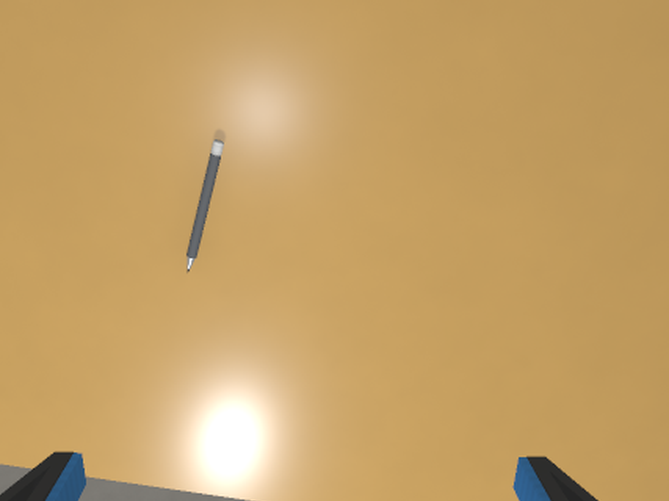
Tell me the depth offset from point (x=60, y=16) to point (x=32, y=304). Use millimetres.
59 mm
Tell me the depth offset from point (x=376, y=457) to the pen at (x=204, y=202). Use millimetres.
-90 mm
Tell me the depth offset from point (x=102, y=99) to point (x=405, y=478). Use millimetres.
119 mm
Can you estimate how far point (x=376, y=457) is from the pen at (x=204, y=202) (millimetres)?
261 mm
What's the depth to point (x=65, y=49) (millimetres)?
338 mm
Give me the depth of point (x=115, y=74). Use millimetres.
345 mm
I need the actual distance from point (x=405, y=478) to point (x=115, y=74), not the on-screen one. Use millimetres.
394 mm
